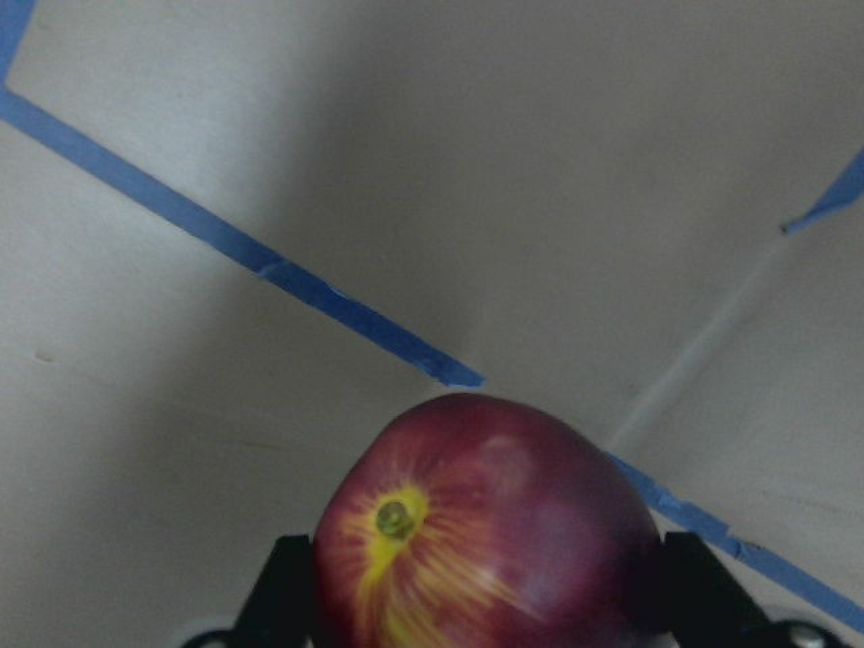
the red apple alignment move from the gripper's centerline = 0.1 in to the left, 0.8 in up
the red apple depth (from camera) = 4.9 in
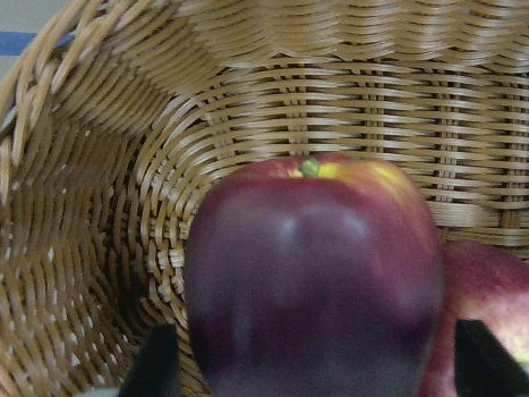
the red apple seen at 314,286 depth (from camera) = 6.0 in
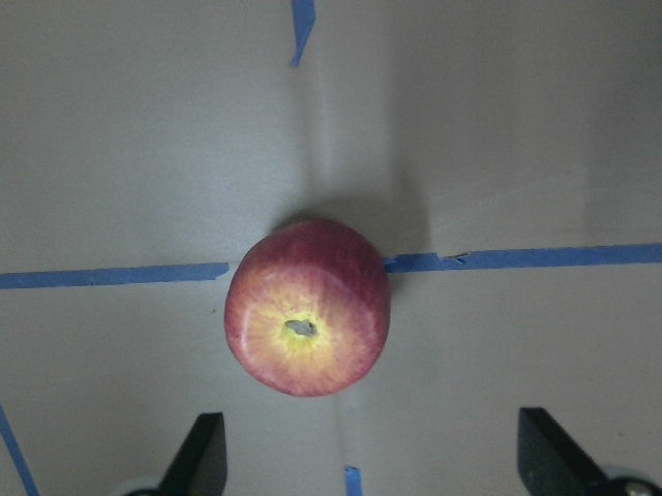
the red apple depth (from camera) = 7.2 in
